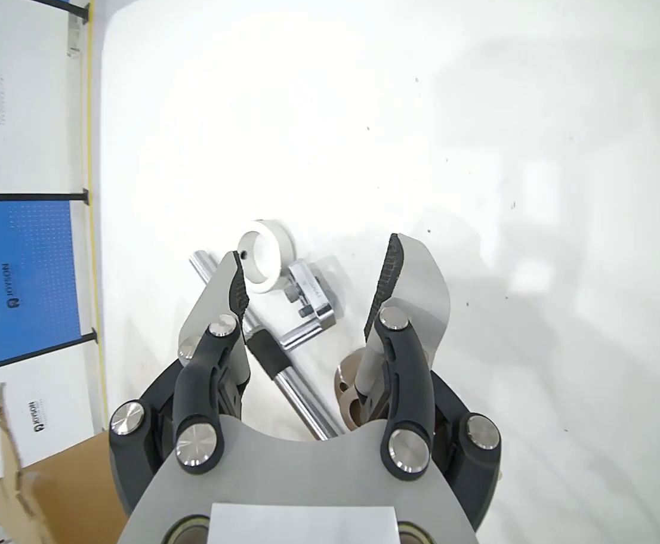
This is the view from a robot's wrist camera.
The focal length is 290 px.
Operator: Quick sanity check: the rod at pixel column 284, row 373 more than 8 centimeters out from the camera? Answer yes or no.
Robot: yes
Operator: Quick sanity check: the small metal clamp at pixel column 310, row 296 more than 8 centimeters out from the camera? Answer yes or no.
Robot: yes
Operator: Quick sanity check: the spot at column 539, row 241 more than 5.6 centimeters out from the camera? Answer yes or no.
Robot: yes
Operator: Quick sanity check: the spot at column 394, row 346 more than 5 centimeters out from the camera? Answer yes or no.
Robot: yes
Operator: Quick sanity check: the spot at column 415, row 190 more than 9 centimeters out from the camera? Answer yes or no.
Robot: yes
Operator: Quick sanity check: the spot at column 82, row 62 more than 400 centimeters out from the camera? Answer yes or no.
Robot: no
